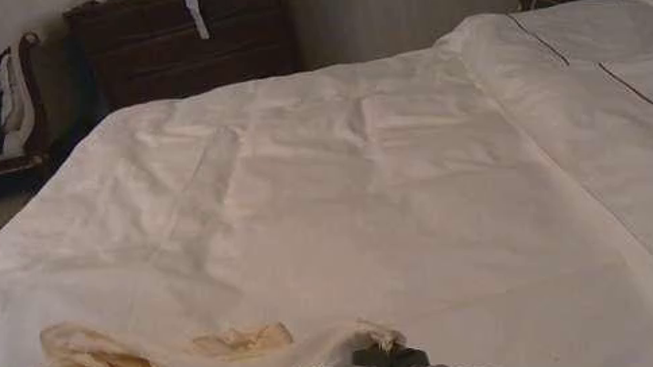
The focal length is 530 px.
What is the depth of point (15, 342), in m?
0.703
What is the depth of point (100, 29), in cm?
284.7
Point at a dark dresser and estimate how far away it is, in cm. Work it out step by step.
Pixel: (147, 54)
Endpoints: (90, 62), (289, 13)
Size in the image = √((289 - 90)² + (62 - 13)²) = 205 px
True size ≈ 114.6 cm
Distance = focal length · true size / size in the image = 530 · 114.6 / 205 = 296.3 cm
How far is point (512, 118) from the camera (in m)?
0.971
